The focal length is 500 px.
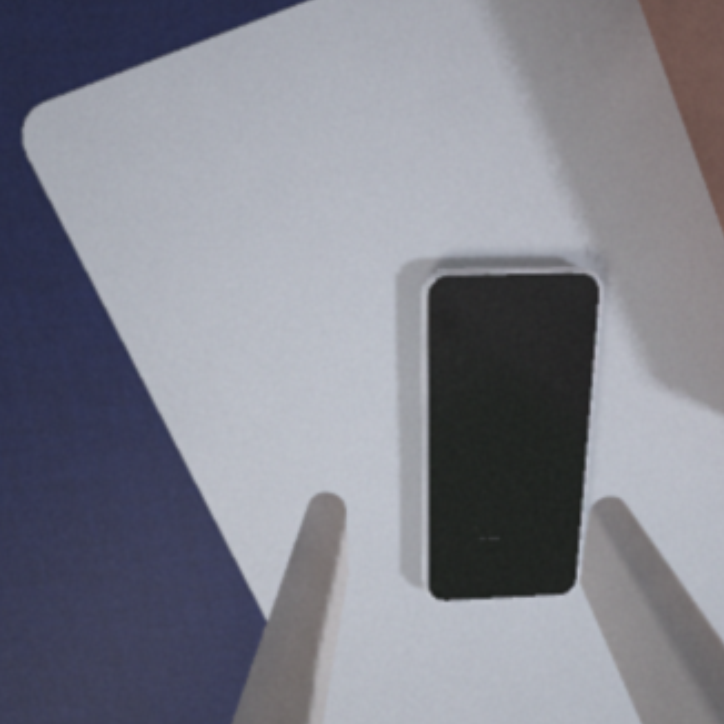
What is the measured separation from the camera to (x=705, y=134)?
172mm

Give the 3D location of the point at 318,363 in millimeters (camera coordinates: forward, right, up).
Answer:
(206, -16, -2)

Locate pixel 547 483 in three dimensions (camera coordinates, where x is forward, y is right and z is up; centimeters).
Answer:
(20.5, 8.0, -5.3)

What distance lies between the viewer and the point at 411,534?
0.22 m

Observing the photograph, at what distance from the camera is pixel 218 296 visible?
201 mm

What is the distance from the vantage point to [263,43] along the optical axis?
18.2cm

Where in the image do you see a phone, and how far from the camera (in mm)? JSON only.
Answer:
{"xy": [507, 429], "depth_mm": 200}

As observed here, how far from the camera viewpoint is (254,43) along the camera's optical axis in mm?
182

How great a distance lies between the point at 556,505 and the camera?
207 mm

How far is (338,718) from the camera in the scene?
244mm

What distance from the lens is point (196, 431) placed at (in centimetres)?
21.4
